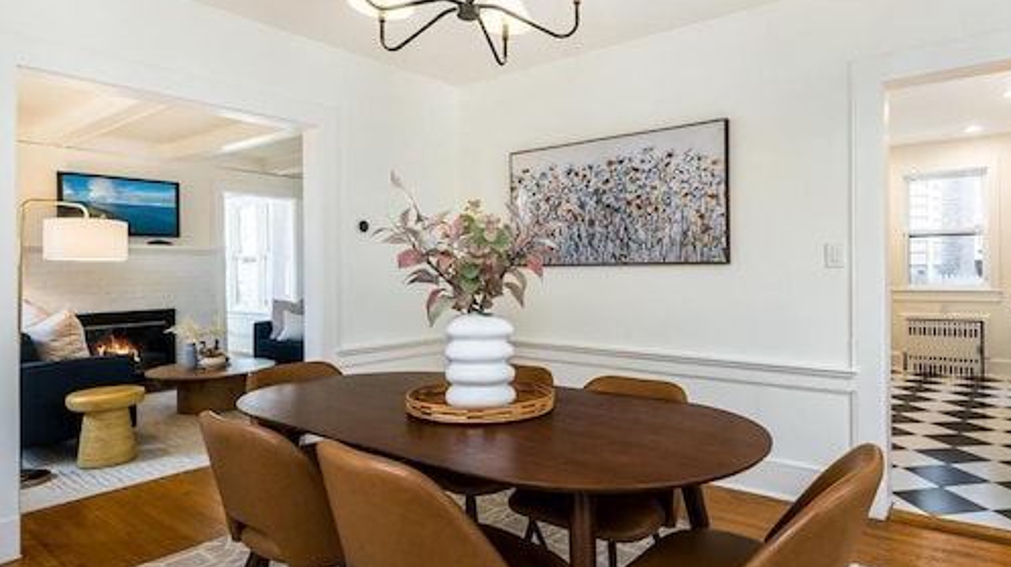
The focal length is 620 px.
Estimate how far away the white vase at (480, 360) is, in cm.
185.4
